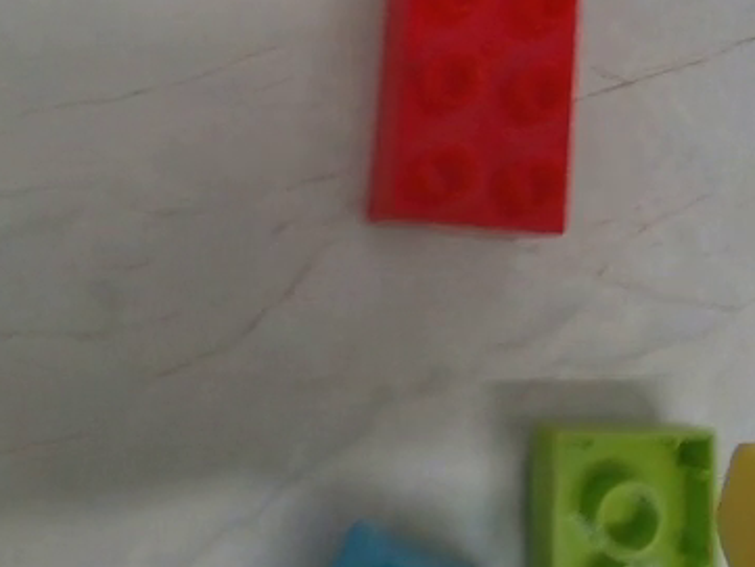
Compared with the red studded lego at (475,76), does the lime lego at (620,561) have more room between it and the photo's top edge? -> yes
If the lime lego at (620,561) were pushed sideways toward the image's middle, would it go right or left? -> left
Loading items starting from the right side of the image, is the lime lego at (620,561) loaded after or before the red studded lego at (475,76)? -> before
